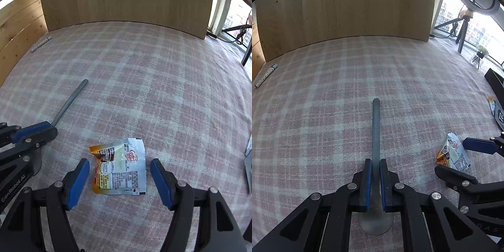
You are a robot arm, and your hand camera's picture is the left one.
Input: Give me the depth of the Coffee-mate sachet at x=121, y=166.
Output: 11.8 centimetres
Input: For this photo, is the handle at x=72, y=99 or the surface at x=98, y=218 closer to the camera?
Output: the surface at x=98, y=218
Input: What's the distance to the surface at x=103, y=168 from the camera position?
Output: 11.7 centimetres
